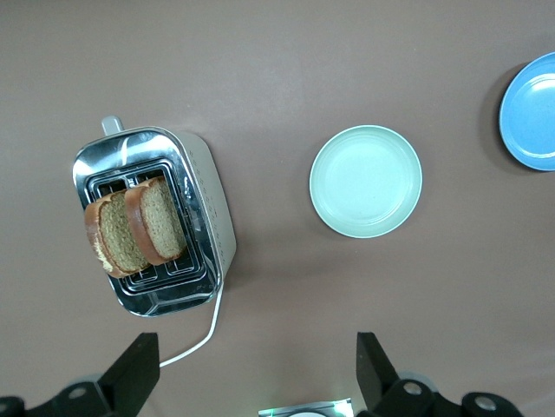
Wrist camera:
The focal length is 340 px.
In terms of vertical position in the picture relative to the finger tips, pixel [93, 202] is further up.
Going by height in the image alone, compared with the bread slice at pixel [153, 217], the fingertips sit lower.
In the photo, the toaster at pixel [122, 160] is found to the left of the gripper.
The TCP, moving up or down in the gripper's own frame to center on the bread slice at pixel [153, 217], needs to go 3.4 centimeters up.
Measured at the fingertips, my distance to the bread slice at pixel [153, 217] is 28.9 centimeters.
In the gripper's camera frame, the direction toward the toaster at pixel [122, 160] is up.
